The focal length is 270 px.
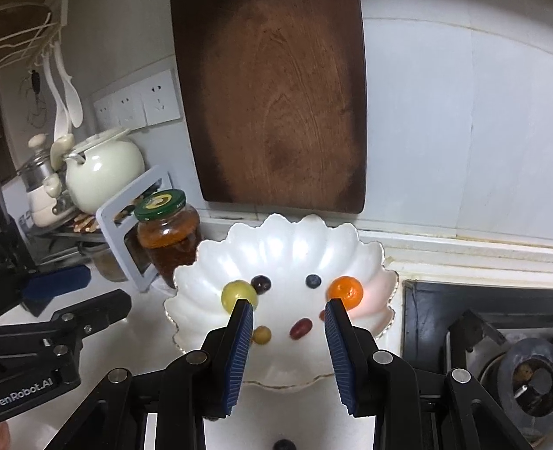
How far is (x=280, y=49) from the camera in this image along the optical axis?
11.03 inches

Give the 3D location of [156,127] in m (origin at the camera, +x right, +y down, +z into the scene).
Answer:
(-0.222, -0.179, 0.442)

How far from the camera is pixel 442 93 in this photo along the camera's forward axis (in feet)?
0.86

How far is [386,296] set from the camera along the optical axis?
11.22 inches

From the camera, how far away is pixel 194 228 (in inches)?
15.03

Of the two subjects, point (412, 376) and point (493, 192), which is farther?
point (493, 192)

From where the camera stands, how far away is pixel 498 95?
0.744 ft

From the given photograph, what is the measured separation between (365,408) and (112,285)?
0.52 metres

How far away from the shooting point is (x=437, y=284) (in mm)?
337

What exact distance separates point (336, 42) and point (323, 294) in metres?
0.32

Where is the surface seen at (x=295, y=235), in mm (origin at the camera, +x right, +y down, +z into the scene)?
(30, 17, 425)

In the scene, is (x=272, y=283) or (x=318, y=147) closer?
(x=318, y=147)

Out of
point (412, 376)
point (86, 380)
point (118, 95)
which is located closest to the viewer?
point (412, 376)

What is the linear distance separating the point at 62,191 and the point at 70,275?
1.311 feet

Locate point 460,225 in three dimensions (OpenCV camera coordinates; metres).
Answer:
(0.280, -0.002, 0.344)

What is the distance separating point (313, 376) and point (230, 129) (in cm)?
32.6

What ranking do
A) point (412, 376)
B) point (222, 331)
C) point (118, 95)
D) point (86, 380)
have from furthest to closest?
point (118, 95) → point (86, 380) → point (222, 331) → point (412, 376)

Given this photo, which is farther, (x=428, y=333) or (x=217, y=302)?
(x=217, y=302)

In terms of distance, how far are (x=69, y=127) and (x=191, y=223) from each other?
1.080 ft

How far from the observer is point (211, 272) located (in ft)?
1.26

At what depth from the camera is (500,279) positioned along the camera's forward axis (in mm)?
316

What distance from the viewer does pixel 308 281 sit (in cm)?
37.2

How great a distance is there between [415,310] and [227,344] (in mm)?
309
